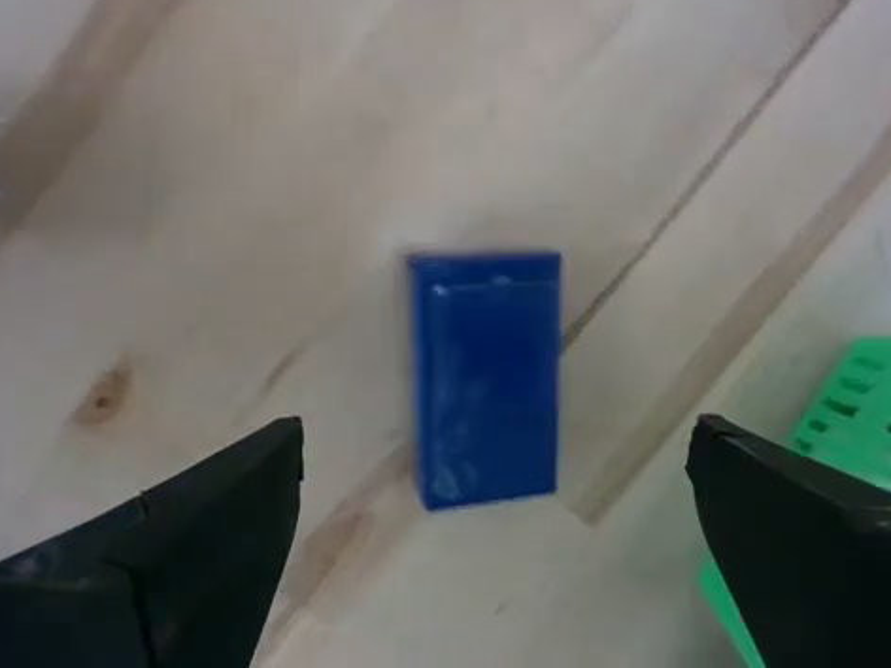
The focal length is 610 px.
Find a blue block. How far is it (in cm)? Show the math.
Location: (484, 374)
Opposite edges: (483, 254), (489, 503)
Apparent span = √((489 − 483)² + (503 − 254)²) = 249 px
Actual span ≈ 6.0 cm
Distance from the camera = focal length × actual span / apparent span = 610 × 6.0 / 249 = 14.7 cm
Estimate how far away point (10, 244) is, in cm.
12.9
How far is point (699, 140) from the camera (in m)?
0.156
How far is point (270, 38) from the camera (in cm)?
13.0
